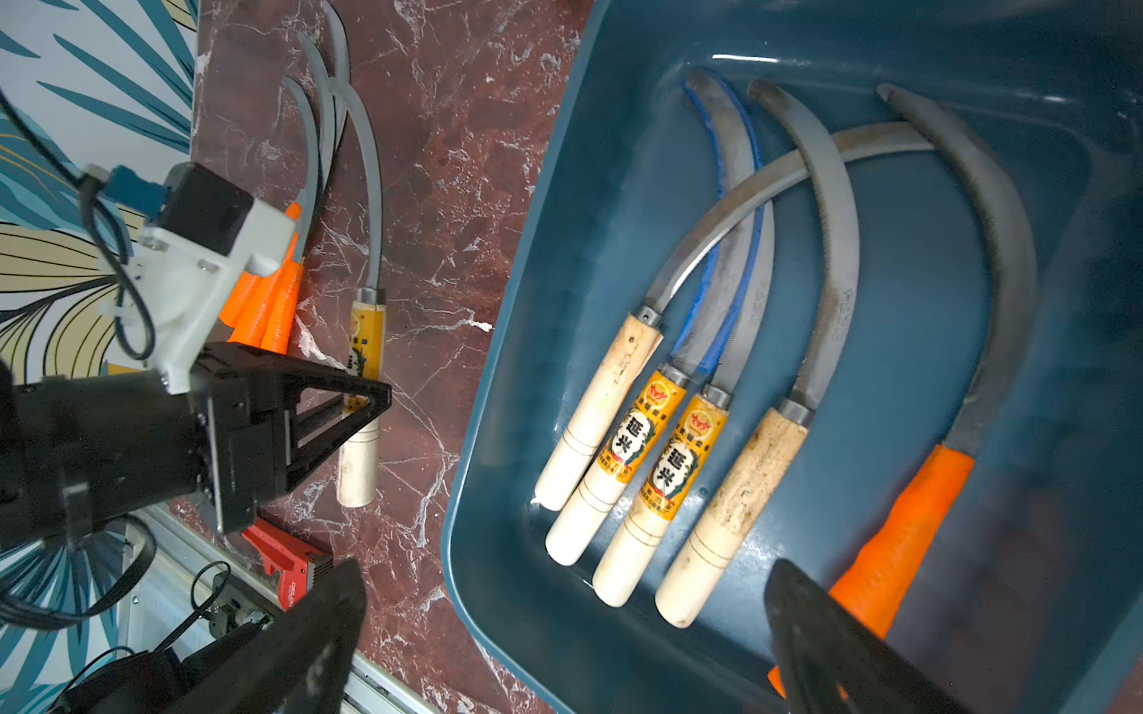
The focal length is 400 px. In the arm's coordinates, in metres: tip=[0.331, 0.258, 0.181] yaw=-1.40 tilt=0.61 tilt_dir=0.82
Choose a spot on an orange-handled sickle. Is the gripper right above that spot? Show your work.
Orange-handled sickle: pixel (875, 583)
Going straight down, the gripper lands at: (661, 451)
Offset right in the picture ≈ 0.102 m
Offset up in the picture ≈ -0.054 m
Picture right, in the arm's axes = (cos(yaw), sin(yaw)) = (cos(-1.40), sin(-1.40)) = (0.170, -0.985)
Picture up, in the arm's axes = (-sin(yaw), cos(yaw)) = (0.985, 0.170)
Move = offset right × picture right + offset up × picture up = 0.102 × (0.170, -0.985) + (-0.054) × (0.985, 0.170) = (-0.036, -0.110) m
New position = tip + move = (0.331, 0.258) + (-0.036, -0.110) = (0.295, 0.148) m
Length of the move = √((-0.036)² + (-0.110)²) = 0.116 m
Lined up (within 0.02 m)? 0.116 ≥ 0.02, so no
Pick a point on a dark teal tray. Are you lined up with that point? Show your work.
Dark teal tray: pixel (1030, 583)
Going straight down, the gripper lands at: (661, 451)
Offset right in the picture ≈ 0.145 m
Offset up in the picture ≈ -0.033 m
Picture right, in the arm's axes = (cos(yaw), sin(yaw)) = (cos(-1.40), sin(-1.40)) = (0.170, -0.985)
Picture up, in the arm's axes = (-sin(yaw), cos(yaw)) = (0.985, 0.170)
Move = offset right × picture right + offset up × picture up = 0.145 × (0.170, -0.985) + (-0.033) × (0.985, 0.170) = (-0.008, -0.148) m
New position = tip + move = (0.331, 0.258) + (-0.008, -0.148) = (0.323, 0.110) m
Length of the move = √((-0.008)² + (-0.148)²) = 0.148 m
Lined up (within 0.02 m)? 0.148 ≥ 0.02, so no
